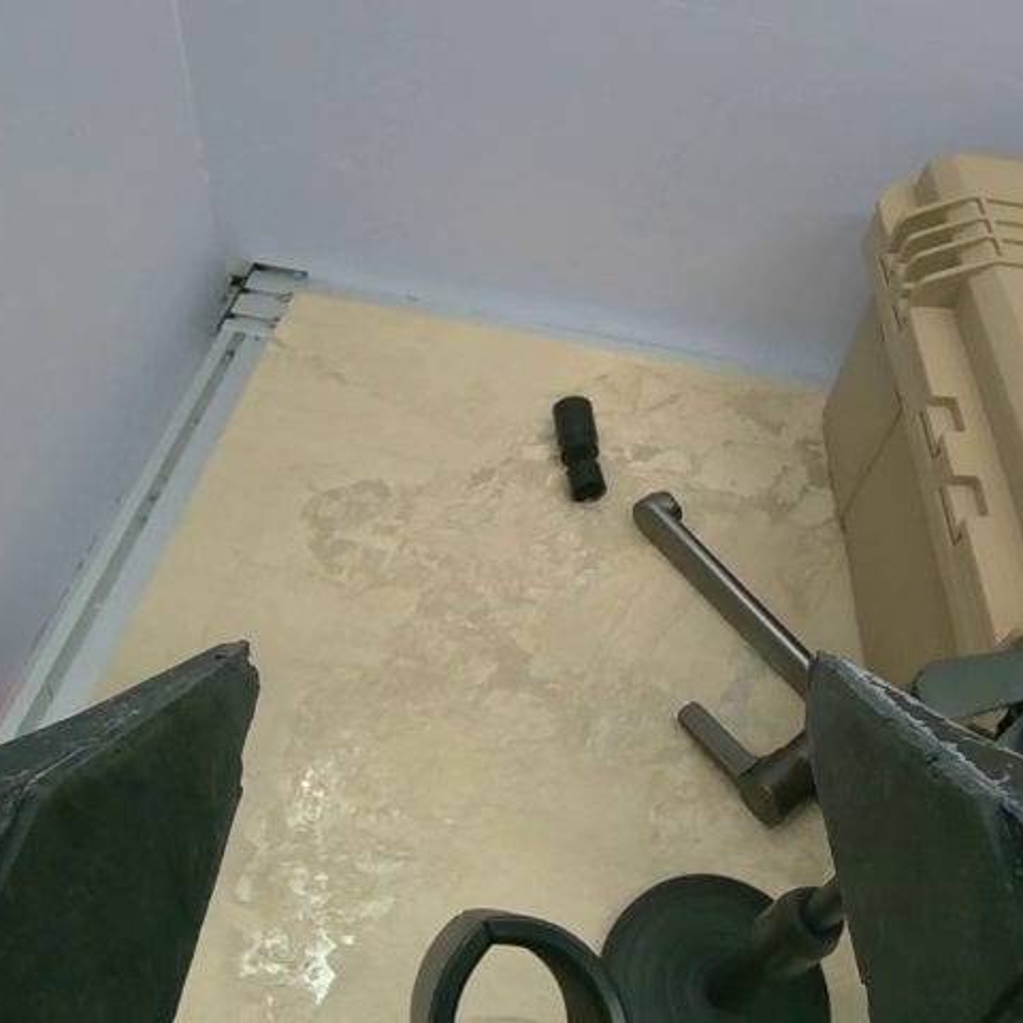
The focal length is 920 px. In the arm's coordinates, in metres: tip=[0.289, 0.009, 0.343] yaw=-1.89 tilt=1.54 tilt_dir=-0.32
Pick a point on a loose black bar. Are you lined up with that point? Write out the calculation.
Loose black bar: pixel (729, 597)
Going straight down, the gripper lands: below the picture
Gap right in the picture ≈ 0.136 m
Gap up in the picture ≈ 0.238 m
Picture right, in the arm's axes = (cos(yaw), sin(yaw)) = (cos(-1.89), sin(-1.89)) = (-0.314, -0.949)
Picture up, in the arm's axes = (-sin(yaw), cos(yaw)) = (0.949, -0.314)
Move = gap right × picture right + gap up × picture up = 0.136 × (-0.314, -0.949) + 0.238 × (0.949, -0.314) = (0.183, -0.204) m
New position = tip + move = (0.289, 0.009) + (0.183, -0.204) = (0.472, -0.195) m
Distance to move = √(0.183² + (-0.204)²) = 0.274 m
Lined up (within 0.02 m)? 0.274 ≥ 0.02, so no
